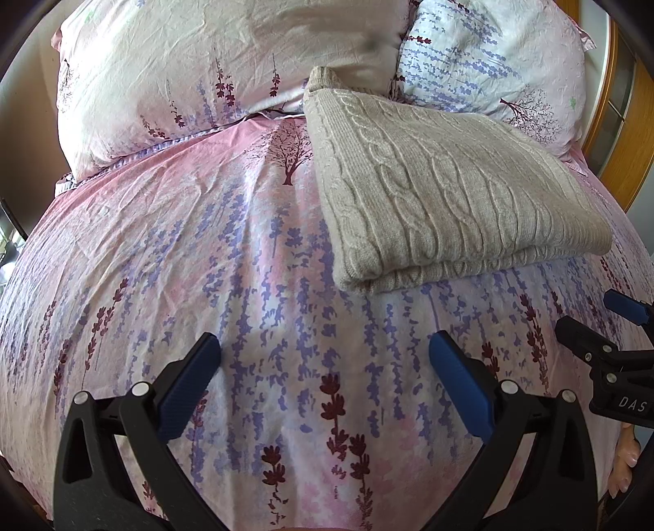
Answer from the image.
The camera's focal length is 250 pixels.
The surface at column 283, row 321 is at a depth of 11.8 cm.
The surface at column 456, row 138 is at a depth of 13.8 cm.
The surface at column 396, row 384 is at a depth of 10.1 cm.
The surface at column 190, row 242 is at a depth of 15.7 cm.
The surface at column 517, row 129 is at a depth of 19.6 cm.
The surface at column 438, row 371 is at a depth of 9.7 cm.
